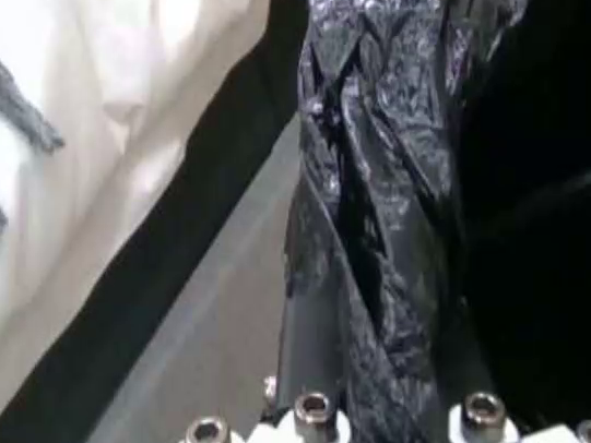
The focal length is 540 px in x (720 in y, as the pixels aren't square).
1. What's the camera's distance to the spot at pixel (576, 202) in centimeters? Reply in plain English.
The spot at pixel (576, 202) is at a depth of 17.7 cm.
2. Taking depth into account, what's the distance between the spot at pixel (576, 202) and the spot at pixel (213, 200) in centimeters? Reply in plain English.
A straight line from the spot at pixel (576, 202) to the spot at pixel (213, 200) would be 38.0 cm long.
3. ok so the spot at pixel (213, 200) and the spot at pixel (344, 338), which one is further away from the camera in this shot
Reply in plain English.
Of the spot at pixel (213, 200) and the spot at pixel (344, 338), the more distant from the viewpoint is the spot at pixel (213, 200).
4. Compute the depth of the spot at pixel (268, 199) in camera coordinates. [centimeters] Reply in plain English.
The spot at pixel (268, 199) is at a depth of 56.1 cm.
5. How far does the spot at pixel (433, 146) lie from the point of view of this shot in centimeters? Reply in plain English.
The range from the camera to the spot at pixel (433, 146) is 11.0 cm.
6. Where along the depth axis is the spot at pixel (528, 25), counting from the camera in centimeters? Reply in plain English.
Measured from the camera, the spot at pixel (528, 25) is 13.1 cm away.
